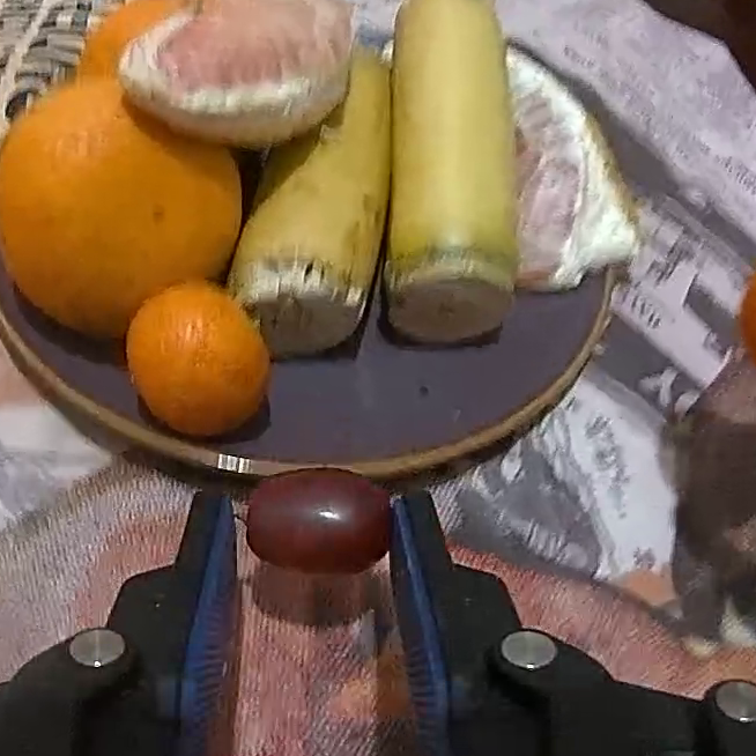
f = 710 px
Measuring distance in pixels from the image's bottom edge, which of the small mandarin located at (197, 355) or the red date is closer?
The red date.
To get the small mandarin located at (197, 355) more centred, should the arm rotate the camera a bit right?
No.
If this picture were rotated 180 degrees, would the small mandarin located at (197, 355) end up to the left or right of the red date?
Right.
If you slide a card upward over the picture from the bottom, which of the red date or the small mandarin located at (197, 355) disappears sooner?
The red date.
